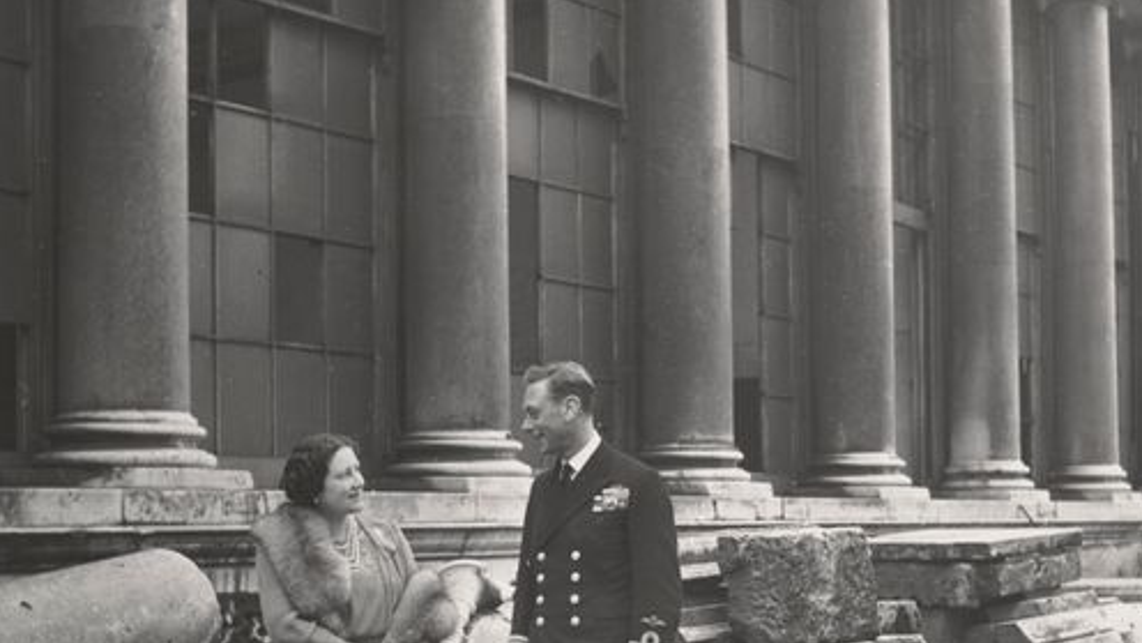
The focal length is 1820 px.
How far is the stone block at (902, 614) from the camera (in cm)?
989.8
